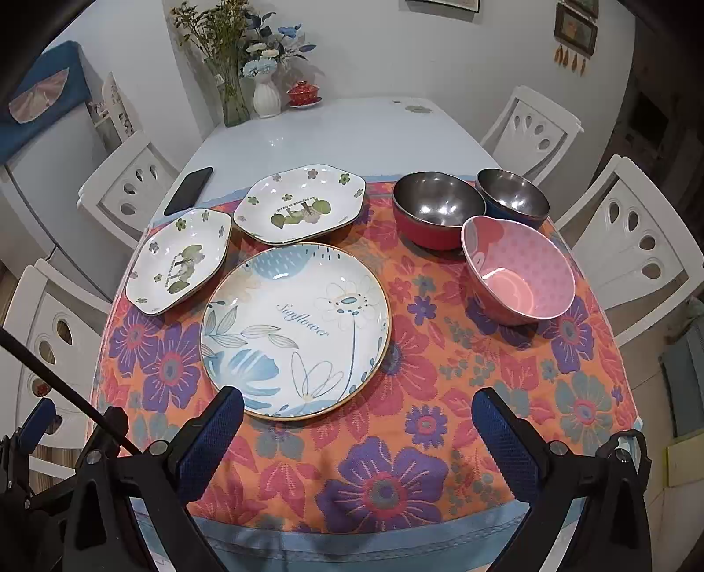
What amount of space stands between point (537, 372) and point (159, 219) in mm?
689

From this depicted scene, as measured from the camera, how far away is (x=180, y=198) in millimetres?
457

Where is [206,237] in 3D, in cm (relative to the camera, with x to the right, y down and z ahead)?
(-22.8, -11.5, 36.3)

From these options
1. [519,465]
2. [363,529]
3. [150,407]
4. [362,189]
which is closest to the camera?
[519,465]

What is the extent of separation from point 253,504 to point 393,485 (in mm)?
132

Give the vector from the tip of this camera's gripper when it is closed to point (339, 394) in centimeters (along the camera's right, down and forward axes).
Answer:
(-1.5, 3.5, 9.9)

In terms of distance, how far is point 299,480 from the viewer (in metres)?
0.208

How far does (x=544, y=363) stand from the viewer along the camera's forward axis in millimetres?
248

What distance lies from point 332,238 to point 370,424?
239 millimetres

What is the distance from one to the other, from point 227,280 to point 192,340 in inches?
3.36

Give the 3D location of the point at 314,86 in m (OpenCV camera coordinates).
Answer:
(-0.132, -0.750, 0.663)

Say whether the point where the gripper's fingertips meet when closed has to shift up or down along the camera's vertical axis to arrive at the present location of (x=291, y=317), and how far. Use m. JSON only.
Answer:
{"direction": "up", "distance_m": 0.031}

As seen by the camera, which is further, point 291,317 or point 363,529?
point 291,317

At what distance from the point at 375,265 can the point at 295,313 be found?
113 millimetres

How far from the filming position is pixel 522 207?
1.103 feet

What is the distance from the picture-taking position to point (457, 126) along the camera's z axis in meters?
0.603

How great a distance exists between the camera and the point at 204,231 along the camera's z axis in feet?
1.204

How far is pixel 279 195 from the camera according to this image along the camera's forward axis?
402 millimetres

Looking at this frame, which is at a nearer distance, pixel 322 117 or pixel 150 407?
pixel 150 407

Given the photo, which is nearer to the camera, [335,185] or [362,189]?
[362,189]

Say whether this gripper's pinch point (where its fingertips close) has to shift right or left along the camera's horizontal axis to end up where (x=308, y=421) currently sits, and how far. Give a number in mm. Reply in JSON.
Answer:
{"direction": "left", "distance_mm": 44}

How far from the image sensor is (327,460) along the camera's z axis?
21.8 cm

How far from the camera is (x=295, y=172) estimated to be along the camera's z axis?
15.90 inches

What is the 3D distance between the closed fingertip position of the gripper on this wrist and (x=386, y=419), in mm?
128

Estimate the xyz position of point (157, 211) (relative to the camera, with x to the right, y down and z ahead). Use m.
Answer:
(-0.440, -0.224, 0.458)

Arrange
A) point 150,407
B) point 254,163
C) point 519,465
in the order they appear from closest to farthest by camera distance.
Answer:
point 519,465 → point 150,407 → point 254,163

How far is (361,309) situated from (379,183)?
0.833 ft
